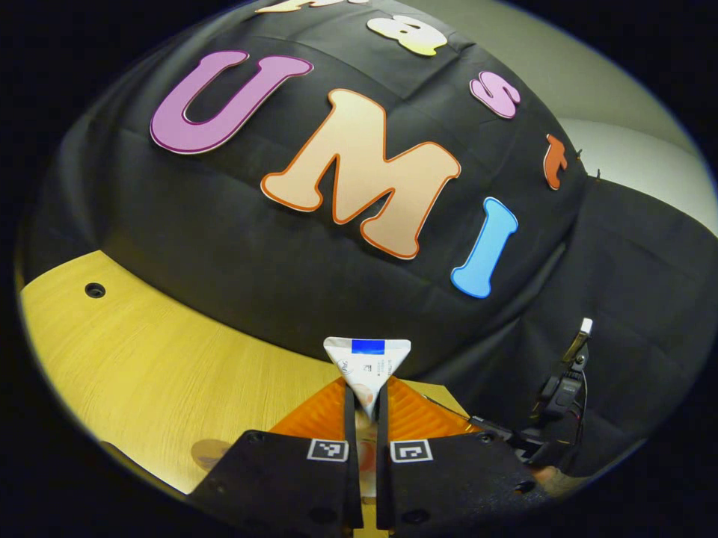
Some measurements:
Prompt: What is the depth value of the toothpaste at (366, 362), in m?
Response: 0.117 metres

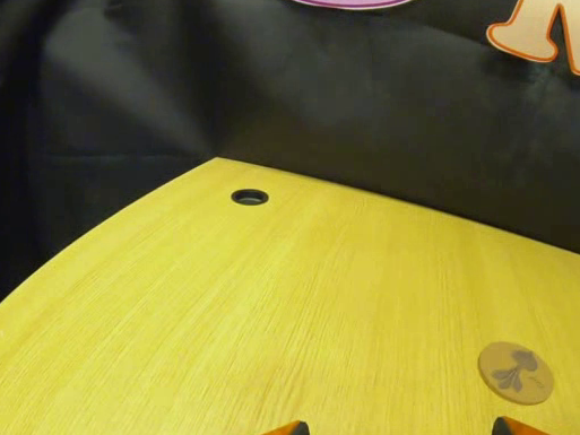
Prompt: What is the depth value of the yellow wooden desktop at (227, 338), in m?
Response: 0.273 metres

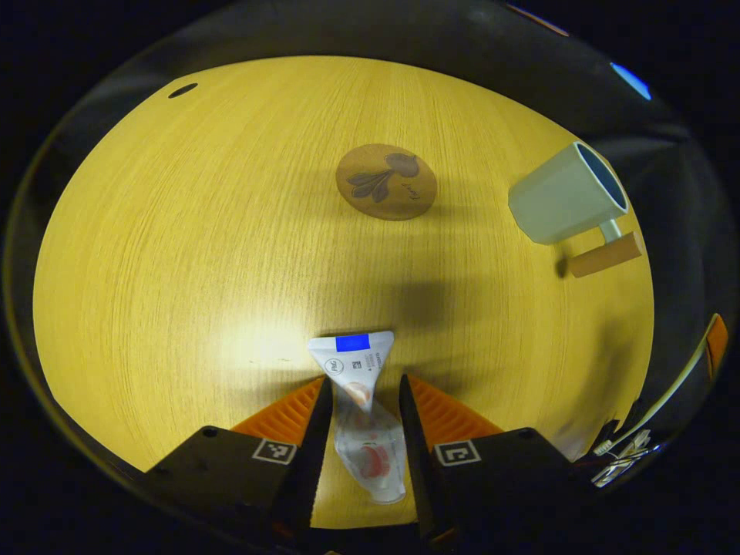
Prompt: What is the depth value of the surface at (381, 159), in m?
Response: 0.192 metres

